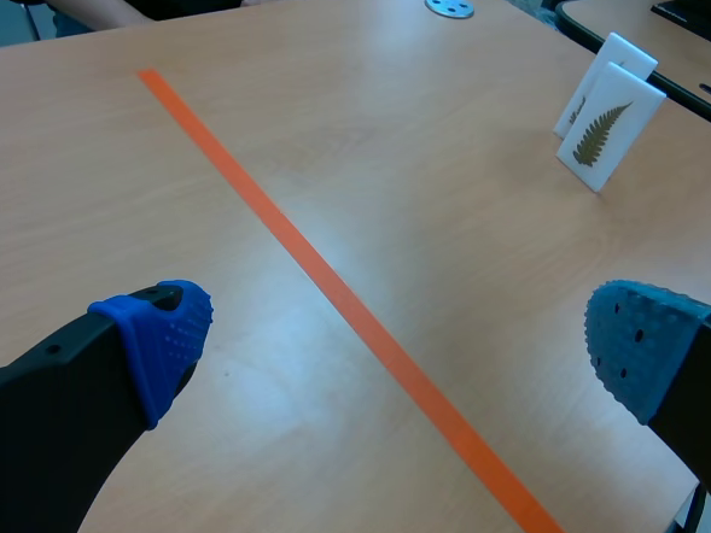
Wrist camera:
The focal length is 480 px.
**Question:** Report the depth value at the spot at pixel column 390, row 173. In m, please.
**Answer:** Around 0.442 m.

**Question:** How far back is the spot at pixel column 287, row 19 relative to the spot at pixel column 238, row 206, as seen by the camera? In m, please.
**Answer:** Around 0.190 m.

**Question:** distance camera the spot at pixel column 677, row 170
In m, please.
**Answer:** Around 0.511 m.

**Question:** How far does the spot at pixel column 570, row 173 lie from the point of view of this shot? In m, please.
**Answer:** Around 0.481 m.

